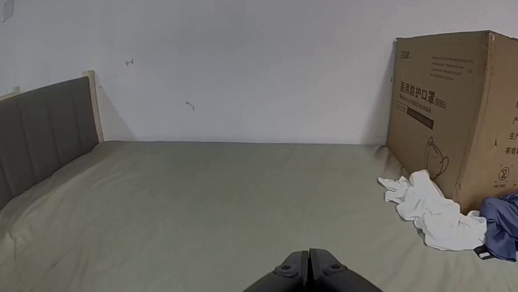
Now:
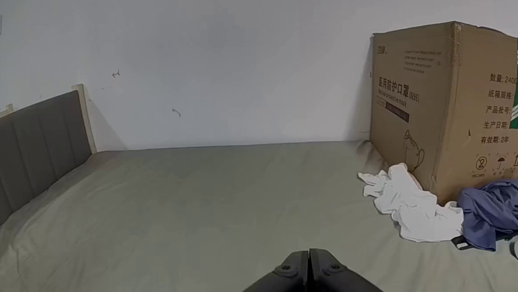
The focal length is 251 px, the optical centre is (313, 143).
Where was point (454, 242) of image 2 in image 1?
[476, 252]
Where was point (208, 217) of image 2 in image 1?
[224, 216]
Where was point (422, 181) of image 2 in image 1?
[445, 189]
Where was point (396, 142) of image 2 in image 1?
[417, 148]
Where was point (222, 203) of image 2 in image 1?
[239, 202]
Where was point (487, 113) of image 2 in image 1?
[513, 124]
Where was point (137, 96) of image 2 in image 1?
[150, 86]
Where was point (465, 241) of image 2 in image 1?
[487, 250]
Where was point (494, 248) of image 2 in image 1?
[514, 258]
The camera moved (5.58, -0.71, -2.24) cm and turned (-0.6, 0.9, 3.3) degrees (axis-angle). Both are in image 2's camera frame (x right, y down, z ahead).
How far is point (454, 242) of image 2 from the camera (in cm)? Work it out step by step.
In image 1: (476, 252)
Lens distortion: too large to triangulate
Depth ≈ 50.0 cm
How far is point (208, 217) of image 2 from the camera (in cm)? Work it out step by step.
In image 1: (224, 216)
Lens distortion: too large to triangulate
Depth ≈ 61.4 cm
